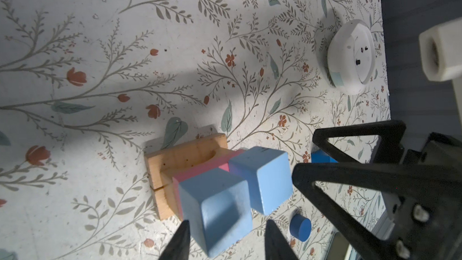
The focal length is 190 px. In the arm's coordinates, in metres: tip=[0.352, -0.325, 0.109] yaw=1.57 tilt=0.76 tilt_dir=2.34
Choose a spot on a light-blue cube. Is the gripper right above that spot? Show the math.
Light-blue cube: at (261, 165)
Going straight down, the gripper lands at: (222, 230)
Offset right in the picture ≈ 0.029 m
Offset up in the picture ≈ 0.028 m
Picture right, in the arm's axes = (cos(yaw), sin(yaw)) = (cos(1.57), sin(1.57)) = (0.001, 1.000)
Picture up, in the arm's axes = (-sin(yaw), cos(yaw)) = (-1.000, 0.001)
Move = offset right * picture right + offset up * picture up = 0.029 * (0.001, 1.000) + 0.028 * (-1.000, 0.001) = (-0.028, 0.029) m
New position = tip + move = (0.352, -0.325) + (-0.028, 0.029) = (0.324, -0.296) m
Length of the move = sqrt((-0.028)^2 + 0.029^2) = 0.040 m
Lined up (within 0.02 m)? 0.040 >= 0.02, so no
